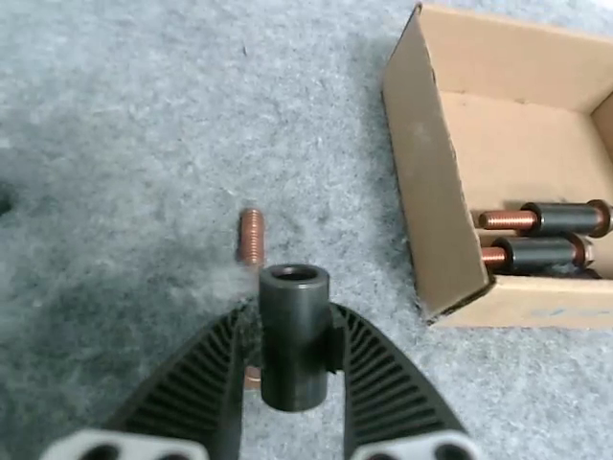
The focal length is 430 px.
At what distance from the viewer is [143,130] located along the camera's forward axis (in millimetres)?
197

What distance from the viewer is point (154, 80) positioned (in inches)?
8.38

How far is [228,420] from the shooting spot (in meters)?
0.086

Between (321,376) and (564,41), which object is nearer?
(321,376)

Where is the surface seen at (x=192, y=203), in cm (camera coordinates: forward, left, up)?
(18.6, 5.4, 1.1)

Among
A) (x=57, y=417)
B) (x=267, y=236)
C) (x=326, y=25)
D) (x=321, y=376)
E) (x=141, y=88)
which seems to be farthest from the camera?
(x=326, y=25)

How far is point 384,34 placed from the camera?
27.5 cm

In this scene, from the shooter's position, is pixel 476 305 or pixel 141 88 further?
pixel 141 88

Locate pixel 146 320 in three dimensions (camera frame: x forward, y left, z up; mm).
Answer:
(158, 63, -33)

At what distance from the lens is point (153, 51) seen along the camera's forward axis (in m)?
0.221

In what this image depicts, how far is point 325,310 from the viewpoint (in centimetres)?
11.5

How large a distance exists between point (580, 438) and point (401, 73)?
18.3 cm

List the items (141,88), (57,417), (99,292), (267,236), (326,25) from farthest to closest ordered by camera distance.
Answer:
(326,25), (141,88), (267,236), (99,292), (57,417)

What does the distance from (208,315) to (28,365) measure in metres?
0.060

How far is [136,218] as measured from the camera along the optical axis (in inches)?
6.94

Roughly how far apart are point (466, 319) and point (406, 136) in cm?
9.1

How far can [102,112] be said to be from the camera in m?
0.196

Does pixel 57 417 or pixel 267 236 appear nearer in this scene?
pixel 57 417

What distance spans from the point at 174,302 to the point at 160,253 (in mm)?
21

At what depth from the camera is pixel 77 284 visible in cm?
15.9

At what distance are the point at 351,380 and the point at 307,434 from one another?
74 mm

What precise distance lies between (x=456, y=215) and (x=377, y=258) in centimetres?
4.4

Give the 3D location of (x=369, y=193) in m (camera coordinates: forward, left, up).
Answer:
(0.212, -0.025, 0.018)
